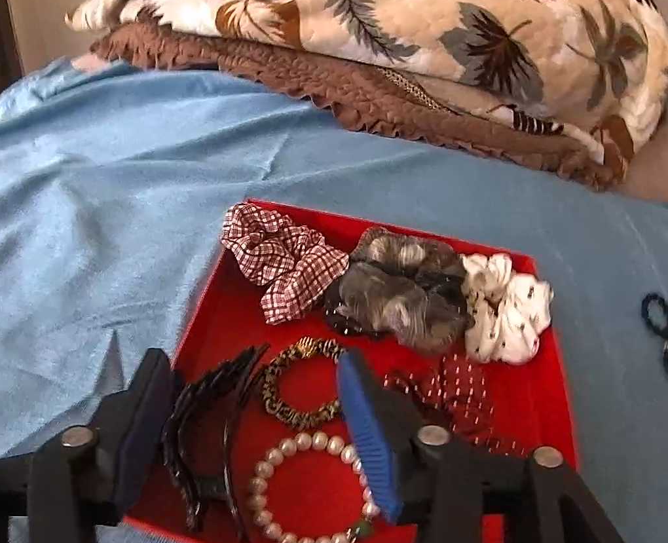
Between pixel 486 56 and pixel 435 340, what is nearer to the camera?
pixel 435 340

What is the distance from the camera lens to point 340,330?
0.260 m

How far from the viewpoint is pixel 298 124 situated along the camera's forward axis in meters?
0.459

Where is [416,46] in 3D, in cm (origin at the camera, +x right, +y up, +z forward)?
(10.7, 25.6, 41.0)

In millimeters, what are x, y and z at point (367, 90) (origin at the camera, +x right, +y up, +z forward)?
(50, 229, 480)

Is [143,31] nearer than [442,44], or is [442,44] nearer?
[442,44]

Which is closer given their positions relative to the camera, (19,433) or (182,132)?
(19,433)

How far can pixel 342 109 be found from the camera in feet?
1.604

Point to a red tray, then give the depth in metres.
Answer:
(221,319), 0.245 metres

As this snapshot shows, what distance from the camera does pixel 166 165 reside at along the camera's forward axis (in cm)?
35.9

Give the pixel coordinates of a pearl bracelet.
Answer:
(312, 496)

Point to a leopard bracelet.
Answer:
(299,391)

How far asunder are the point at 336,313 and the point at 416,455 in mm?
170

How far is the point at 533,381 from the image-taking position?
0.831 ft

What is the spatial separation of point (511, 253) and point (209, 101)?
0.387m

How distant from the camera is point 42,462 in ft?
0.185

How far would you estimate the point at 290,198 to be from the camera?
1.171 feet

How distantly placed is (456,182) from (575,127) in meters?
0.237

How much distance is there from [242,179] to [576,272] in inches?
13.77

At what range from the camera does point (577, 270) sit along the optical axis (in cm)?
35.9
